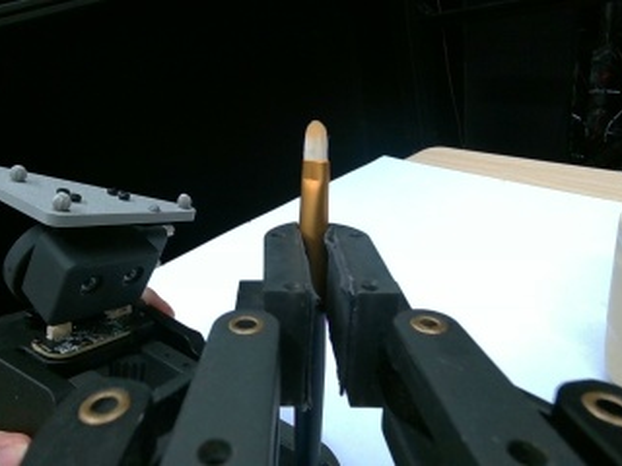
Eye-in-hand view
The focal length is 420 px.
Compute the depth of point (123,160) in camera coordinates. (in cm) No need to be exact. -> 108
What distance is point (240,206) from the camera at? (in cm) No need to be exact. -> 136
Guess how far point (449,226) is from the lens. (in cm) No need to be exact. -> 45
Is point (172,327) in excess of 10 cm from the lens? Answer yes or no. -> yes
